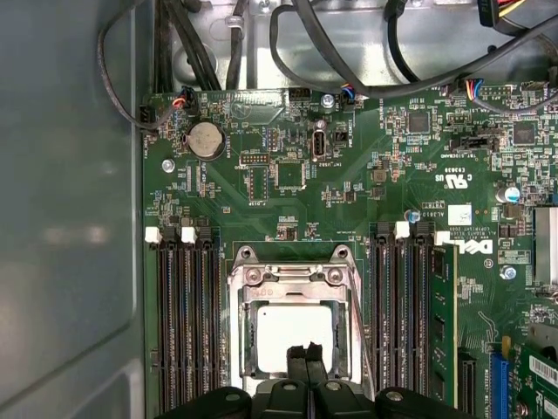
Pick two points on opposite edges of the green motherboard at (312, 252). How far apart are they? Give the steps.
True span ≈ 22.2 cm
Edge pixels: (145, 252), (534, 252)
Span in the image = 534 − 145 = 389 px
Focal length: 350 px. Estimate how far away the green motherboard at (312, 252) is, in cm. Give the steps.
Distance from the camera = focal length × true span / span in the image = 350 × 22.2 / 389 = 20.0 cm
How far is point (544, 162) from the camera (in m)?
0.191
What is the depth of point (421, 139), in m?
0.196
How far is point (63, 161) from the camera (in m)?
0.142
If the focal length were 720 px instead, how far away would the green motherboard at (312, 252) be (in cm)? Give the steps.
Distance from the camera = focal length × true span / span in the image = 720 × 22.2 / 389 = 41.1 cm
